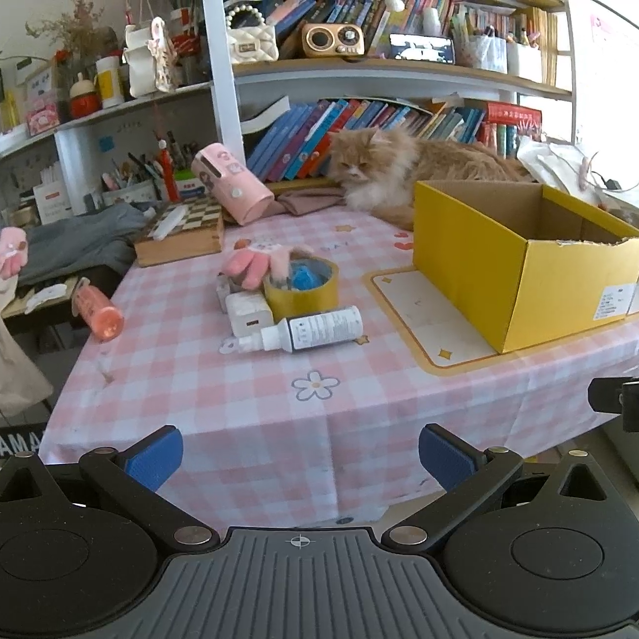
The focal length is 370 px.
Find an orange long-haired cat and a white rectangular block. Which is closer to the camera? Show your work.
Orange long-haired cat: at (399, 167), depth ≈ 63.6 cm
White rectangular block: at (246, 312), depth ≈ 37.3 cm
Comparison: 37.3 < 63.6
Closer to the camera: white rectangular block
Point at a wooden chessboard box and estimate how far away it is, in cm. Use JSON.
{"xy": [182, 233], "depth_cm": 55.6}
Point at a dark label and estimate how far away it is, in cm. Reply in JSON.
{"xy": [305, 330], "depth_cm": 33.5}
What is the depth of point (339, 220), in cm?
65.7
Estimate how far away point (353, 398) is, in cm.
29.7
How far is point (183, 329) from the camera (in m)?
0.405
